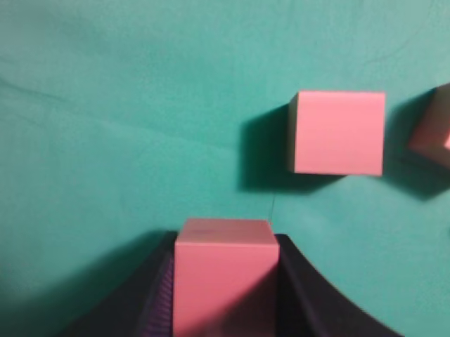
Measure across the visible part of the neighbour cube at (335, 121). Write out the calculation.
Actual span ≈ 3.1 cm
Edge pixels: (334, 174), (337, 91)
Span in the image = √((337 − 334)² + (174 − 91)²) = 83 px
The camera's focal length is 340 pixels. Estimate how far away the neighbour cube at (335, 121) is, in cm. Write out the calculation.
Distance = focal length × actual span ÷ span in the image = 340 × 3.1 ÷ 83 = 12.7 cm
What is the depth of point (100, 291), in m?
0.16
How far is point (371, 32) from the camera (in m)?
0.15
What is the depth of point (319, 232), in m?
0.16
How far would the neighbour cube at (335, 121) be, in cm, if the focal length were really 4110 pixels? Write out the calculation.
Distance = focal length × actual span ÷ span in the image = 4110 × 3.1 ÷ 83 = 153.5 cm
